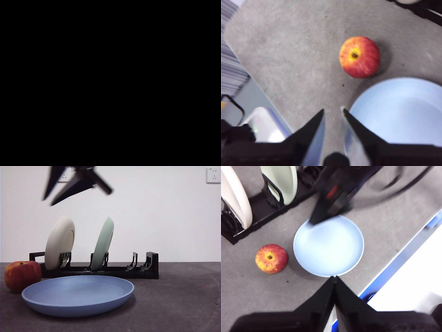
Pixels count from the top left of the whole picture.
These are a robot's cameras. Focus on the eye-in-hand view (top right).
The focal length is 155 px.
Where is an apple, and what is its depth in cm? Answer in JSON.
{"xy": [360, 57], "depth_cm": 25.9}
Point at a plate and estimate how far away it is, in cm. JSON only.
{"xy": [400, 110], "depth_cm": 27.2}
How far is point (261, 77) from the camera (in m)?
0.422
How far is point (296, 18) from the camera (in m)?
0.419
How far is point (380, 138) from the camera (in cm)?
8.6
